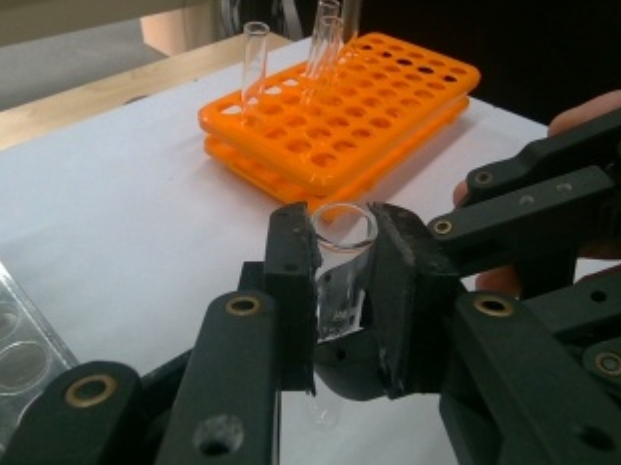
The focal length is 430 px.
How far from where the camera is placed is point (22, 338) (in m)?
0.145

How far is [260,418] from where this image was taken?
5.2 centimetres

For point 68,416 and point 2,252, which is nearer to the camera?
point 68,416

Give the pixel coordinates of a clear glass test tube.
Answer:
[342, 256]

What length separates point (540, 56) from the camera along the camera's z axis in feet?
3.054

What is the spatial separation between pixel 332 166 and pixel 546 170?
0.165m

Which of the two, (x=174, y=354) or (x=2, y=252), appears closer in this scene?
(x=174, y=354)

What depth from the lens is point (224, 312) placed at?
7.2 cm

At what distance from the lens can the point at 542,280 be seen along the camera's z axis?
0.464ft

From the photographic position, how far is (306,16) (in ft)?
4.646

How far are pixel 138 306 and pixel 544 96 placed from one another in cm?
100.0

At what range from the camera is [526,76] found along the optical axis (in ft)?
3.183

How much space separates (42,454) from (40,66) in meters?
2.360

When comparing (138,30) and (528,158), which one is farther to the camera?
(138,30)

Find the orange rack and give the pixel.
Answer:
(352, 114)

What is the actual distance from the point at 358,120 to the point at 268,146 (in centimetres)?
7.5

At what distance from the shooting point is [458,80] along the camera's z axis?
38.5 cm

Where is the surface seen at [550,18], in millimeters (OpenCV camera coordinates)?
(481, -430, 884)

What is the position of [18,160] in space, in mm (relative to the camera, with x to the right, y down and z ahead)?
(-228, -56, 328)
